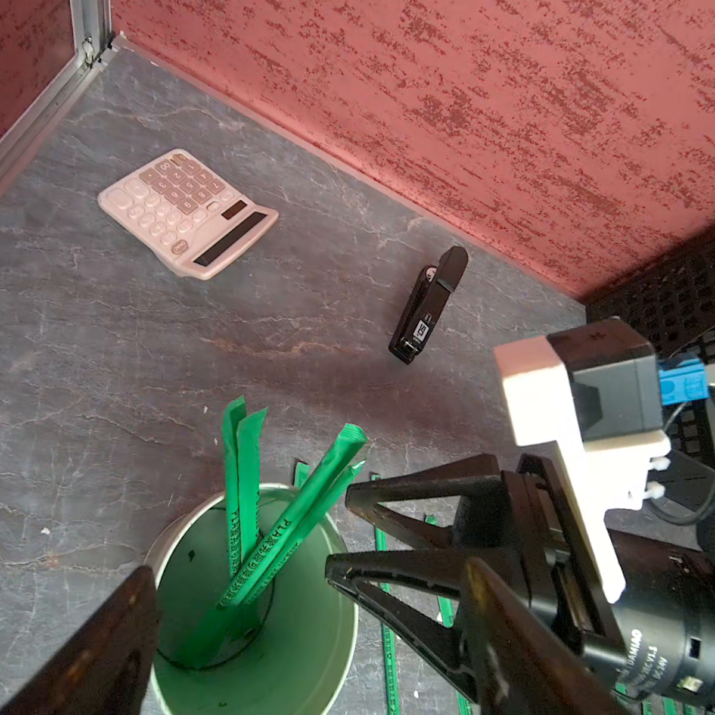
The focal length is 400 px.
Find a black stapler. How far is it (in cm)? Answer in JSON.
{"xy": [438, 279], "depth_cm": 47.7}
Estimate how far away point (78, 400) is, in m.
0.33
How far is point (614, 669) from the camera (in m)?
0.13
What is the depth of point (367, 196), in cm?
55.7
